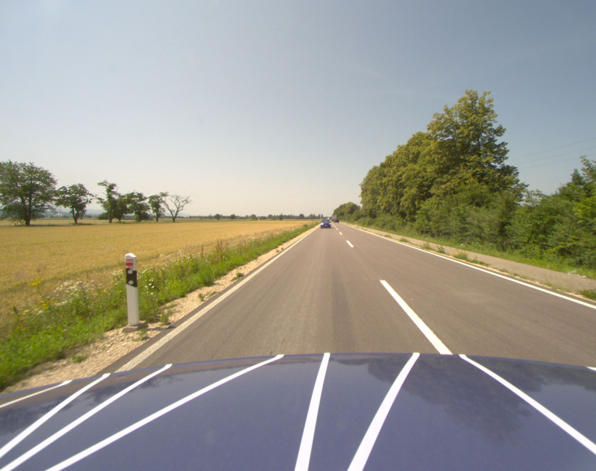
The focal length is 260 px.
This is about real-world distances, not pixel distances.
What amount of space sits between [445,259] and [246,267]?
26.0ft

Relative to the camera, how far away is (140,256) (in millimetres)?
13339

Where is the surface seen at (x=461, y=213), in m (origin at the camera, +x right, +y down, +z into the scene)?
(11.37, -1.52, 16.92)

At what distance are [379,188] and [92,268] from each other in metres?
48.7

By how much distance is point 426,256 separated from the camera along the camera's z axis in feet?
36.2

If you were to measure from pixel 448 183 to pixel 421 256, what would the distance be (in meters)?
16.5

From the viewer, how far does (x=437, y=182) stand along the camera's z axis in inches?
1085

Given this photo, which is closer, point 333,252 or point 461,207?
point 333,252

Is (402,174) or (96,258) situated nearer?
(96,258)

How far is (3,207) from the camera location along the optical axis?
64.2m

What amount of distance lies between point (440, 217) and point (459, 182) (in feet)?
17.1

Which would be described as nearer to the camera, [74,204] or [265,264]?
[265,264]

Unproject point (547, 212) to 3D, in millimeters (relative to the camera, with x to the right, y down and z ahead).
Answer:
(11080, -1018, 10386)

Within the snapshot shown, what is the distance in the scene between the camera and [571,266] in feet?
28.5

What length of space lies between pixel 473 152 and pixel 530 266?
17286 mm

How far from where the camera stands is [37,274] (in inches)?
403

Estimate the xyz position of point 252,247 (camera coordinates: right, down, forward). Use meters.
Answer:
(-2.65, 0.69, 16.75)

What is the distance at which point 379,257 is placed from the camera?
36.0 feet

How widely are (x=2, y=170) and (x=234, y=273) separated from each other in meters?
86.7

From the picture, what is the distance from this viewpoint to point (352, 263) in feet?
31.2

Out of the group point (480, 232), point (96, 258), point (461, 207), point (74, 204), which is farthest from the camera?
point (74, 204)

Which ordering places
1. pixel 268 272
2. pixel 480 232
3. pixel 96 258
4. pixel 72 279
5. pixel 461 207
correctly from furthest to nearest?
pixel 461 207 → pixel 480 232 → pixel 96 258 → pixel 72 279 → pixel 268 272

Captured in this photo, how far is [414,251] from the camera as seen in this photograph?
13105 mm
